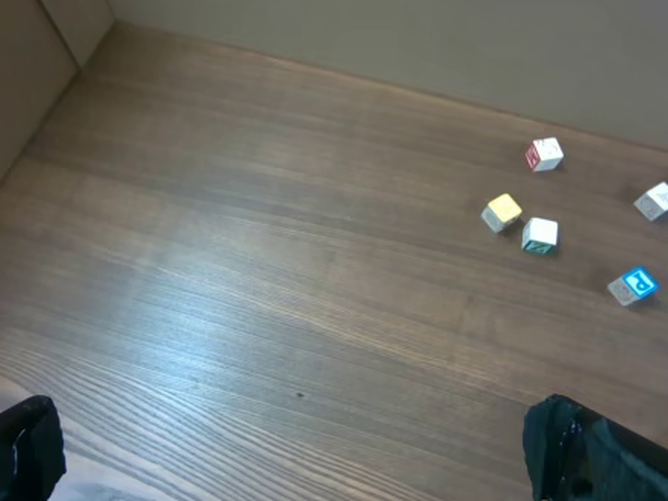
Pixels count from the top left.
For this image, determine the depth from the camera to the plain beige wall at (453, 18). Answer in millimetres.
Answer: Looks like 593 mm.
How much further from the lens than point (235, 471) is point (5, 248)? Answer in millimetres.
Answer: The gap is 103 mm.
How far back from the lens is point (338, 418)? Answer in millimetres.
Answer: 530 mm from the camera.
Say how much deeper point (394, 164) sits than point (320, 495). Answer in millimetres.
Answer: That's about 168 mm.
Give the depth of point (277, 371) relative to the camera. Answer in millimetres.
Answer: It's 549 mm away.
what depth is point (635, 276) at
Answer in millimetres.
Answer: About 570 mm from the camera.
